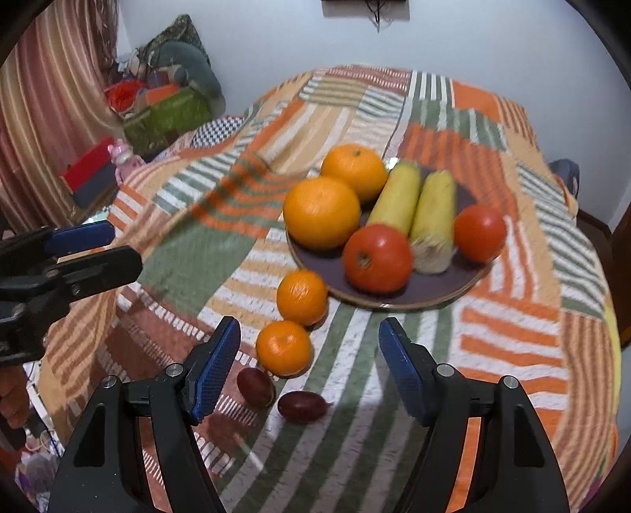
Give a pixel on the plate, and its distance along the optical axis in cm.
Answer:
(446, 292), 15.3 cm

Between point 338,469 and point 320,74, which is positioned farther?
point 320,74

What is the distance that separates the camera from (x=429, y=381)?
68 millimetres

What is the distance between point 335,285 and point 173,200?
10.24 inches

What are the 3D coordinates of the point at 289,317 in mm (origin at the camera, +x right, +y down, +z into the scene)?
(-13, 35, 152)

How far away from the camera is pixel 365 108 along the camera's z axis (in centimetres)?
36.4

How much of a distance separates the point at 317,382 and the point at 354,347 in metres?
0.033

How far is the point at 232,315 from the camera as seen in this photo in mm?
180

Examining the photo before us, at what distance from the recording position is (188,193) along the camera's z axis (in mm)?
300

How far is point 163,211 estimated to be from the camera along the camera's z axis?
0.288 meters

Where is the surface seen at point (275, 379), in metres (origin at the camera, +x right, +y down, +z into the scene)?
(-0.022, 0.076, 0.143)

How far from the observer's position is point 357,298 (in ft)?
0.537

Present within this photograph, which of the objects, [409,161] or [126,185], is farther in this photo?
[126,185]

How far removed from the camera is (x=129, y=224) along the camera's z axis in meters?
0.272

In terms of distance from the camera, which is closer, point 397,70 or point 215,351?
point 215,351

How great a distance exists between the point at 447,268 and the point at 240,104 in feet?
5.211

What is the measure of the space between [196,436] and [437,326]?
17.7 cm

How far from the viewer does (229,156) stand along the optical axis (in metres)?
0.369
